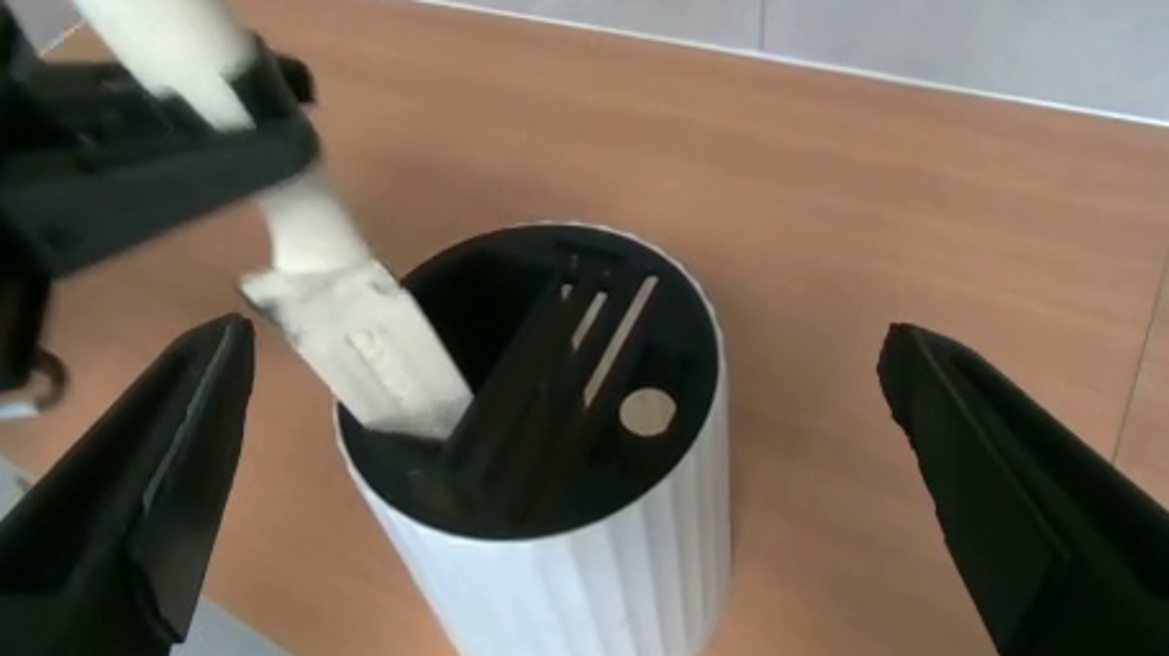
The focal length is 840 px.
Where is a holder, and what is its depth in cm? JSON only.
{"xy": [593, 598], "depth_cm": 30.6}
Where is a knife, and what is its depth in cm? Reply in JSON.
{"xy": [349, 329], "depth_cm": 27.2}
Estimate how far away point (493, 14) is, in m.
0.850
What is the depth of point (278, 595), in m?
0.503
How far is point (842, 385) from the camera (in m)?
0.510
